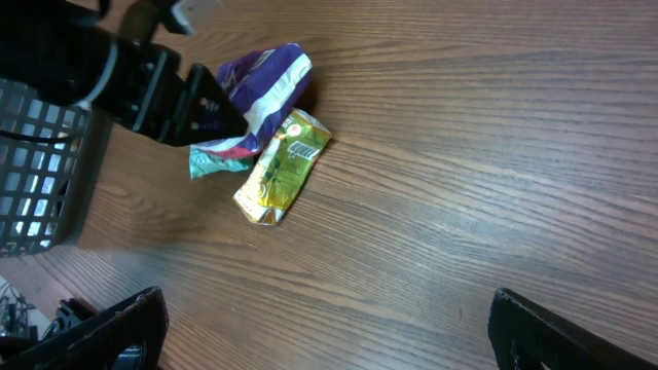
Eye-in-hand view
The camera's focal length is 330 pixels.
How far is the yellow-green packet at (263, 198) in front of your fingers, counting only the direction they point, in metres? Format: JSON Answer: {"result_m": 0.256}
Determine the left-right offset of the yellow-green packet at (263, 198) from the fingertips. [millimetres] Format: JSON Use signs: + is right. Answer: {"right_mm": -71}
